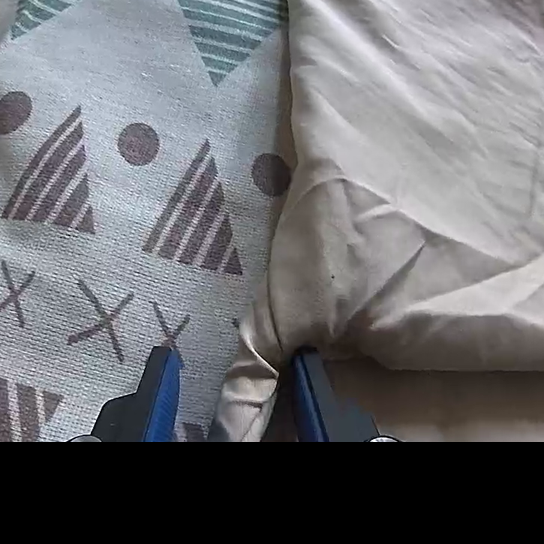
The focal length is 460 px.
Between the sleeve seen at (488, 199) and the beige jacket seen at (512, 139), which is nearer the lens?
The sleeve
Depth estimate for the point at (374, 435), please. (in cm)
8.3 centimetres
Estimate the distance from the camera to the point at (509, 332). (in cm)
12.3 centimetres
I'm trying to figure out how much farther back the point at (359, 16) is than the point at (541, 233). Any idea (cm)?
2.9 centimetres
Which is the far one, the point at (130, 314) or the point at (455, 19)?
The point at (455, 19)
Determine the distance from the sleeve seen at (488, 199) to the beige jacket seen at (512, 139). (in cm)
4.6 centimetres
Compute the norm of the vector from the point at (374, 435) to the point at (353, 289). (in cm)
4.2 centimetres
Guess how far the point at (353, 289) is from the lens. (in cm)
11.6 centimetres
